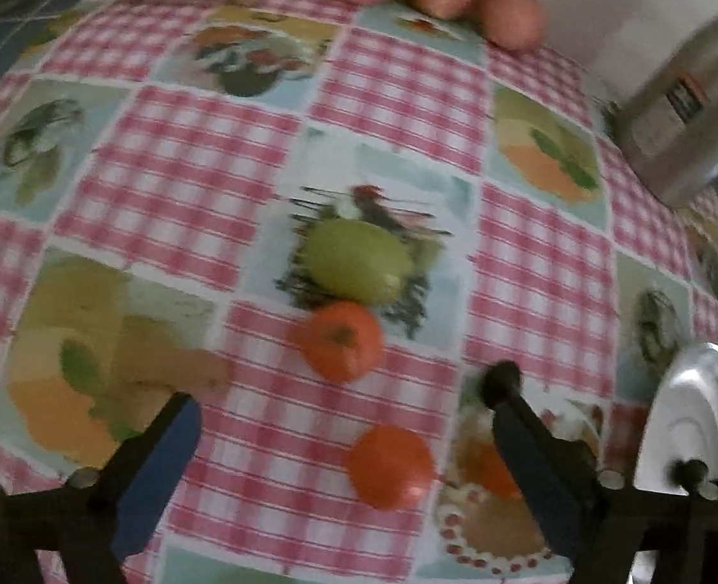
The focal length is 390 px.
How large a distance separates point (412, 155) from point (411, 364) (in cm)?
13.3

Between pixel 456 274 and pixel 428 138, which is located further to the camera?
pixel 428 138

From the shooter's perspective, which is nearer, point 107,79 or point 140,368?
point 140,368

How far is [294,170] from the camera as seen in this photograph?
220 mm

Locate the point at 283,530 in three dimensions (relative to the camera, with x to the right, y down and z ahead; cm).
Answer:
(-3.5, 11.4, 15.9)

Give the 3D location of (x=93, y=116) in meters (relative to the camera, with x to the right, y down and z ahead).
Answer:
(-0.181, -0.120, 0.203)

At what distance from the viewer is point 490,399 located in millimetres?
188

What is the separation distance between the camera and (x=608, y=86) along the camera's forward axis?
35.5 cm

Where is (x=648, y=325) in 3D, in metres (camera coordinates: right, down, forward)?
(0.229, 0.027, 0.246)

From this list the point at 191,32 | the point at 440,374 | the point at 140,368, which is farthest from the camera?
the point at 191,32

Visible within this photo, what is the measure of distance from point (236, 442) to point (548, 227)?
0.778 feet

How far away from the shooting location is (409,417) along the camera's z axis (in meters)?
0.19

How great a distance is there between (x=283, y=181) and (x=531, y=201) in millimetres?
170

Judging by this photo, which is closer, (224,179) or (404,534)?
(404,534)

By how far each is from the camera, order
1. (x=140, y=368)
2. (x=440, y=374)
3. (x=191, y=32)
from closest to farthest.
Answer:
(x=140, y=368)
(x=440, y=374)
(x=191, y=32)

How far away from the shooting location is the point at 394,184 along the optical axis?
23.1 centimetres

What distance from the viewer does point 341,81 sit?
0.817ft

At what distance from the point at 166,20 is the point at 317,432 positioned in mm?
334

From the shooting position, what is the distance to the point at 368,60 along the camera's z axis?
0.26 metres

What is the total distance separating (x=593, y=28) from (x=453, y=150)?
0.29 metres

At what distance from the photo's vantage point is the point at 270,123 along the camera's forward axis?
226 millimetres

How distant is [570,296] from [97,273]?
11.37 inches

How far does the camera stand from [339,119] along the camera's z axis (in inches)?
9.36
